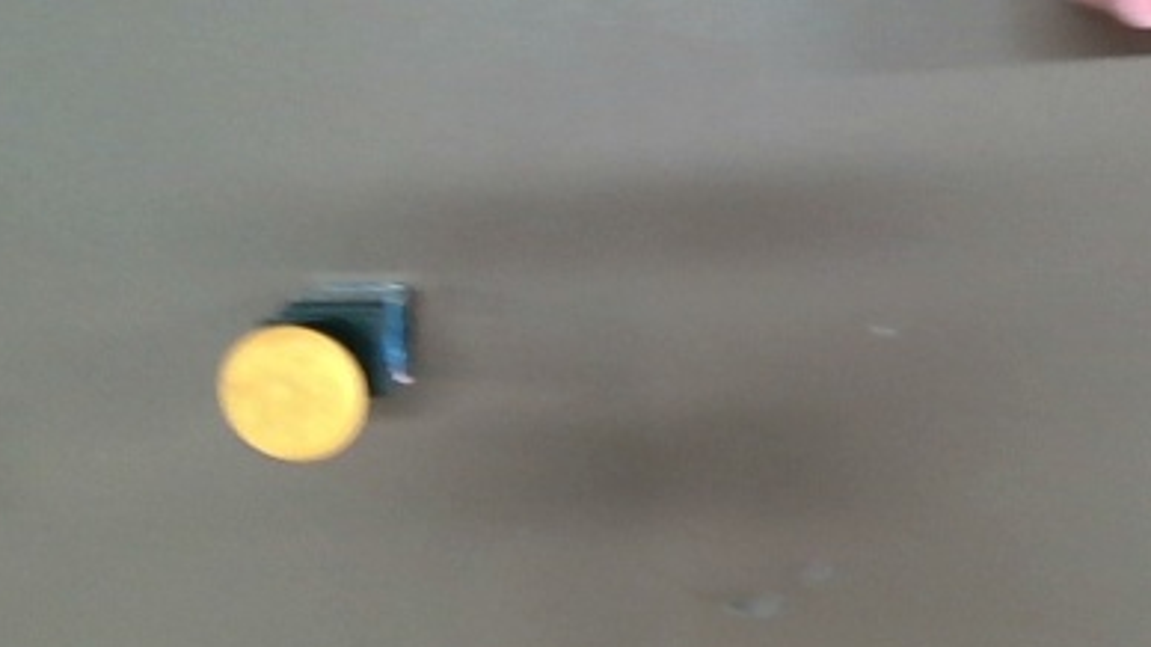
### What's the yellow cap at (292, 387)'s width?
a) 19 millimetres b) 41 millimetres c) 9 millimetres d) 86 millimetres
b)

